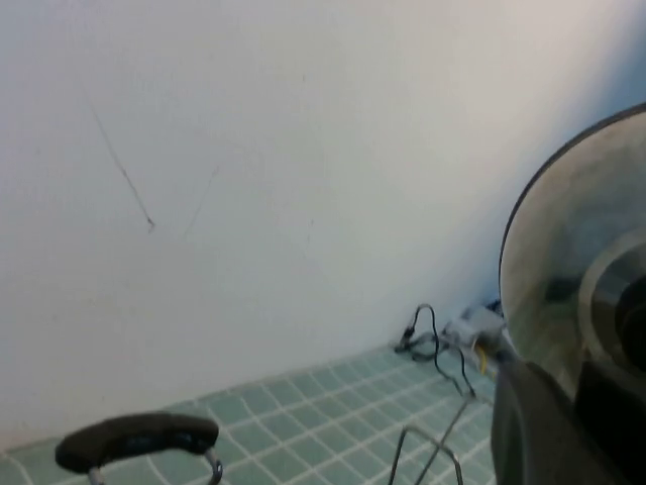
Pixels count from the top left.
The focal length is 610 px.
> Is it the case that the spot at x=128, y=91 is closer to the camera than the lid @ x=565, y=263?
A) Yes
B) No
B)
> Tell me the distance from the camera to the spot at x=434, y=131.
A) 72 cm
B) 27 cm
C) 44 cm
A)
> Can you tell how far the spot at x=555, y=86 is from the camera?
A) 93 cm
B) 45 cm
A)
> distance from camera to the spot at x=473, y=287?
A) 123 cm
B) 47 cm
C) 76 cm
A)
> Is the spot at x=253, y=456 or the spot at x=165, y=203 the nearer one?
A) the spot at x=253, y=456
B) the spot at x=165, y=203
B)
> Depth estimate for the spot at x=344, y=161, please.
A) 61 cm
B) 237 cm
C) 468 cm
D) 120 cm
A)
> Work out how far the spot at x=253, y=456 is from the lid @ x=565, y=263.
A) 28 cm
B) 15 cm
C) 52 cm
C)
